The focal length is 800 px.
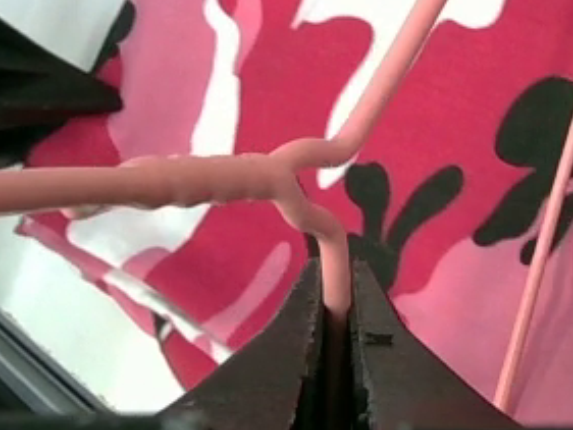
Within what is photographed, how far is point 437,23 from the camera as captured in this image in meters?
0.260

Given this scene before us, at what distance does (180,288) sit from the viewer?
305 millimetres

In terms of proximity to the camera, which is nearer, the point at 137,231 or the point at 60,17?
the point at 137,231

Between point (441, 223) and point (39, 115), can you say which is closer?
point (441, 223)

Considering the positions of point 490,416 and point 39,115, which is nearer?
point 490,416

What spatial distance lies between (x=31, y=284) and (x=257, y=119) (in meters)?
0.192

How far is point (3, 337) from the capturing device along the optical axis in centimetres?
44.6

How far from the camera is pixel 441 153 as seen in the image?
25.3cm

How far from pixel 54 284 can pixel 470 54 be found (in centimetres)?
27.3

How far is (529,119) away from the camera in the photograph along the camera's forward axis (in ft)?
0.772

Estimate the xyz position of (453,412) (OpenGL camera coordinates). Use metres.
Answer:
(0.017, -0.020, -0.081)

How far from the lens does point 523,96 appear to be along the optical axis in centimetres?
23.7

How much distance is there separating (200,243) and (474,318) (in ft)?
0.411

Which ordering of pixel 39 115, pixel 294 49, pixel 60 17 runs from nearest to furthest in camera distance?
1. pixel 294 49
2. pixel 39 115
3. pixel 60 17

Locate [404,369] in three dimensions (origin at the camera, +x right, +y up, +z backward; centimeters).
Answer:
(1.4, -1.9, -9.6)

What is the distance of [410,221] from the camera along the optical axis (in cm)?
25.7

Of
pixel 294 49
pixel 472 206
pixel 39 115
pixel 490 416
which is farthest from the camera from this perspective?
pixel 39 115

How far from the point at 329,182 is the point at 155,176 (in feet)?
0.584

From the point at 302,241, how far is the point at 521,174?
9.1cm

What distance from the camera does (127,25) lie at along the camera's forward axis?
1.336 feet

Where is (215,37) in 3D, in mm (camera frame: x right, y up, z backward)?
(-31, 80, -359)

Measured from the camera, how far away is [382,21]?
279mm

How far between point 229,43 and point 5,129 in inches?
4.62
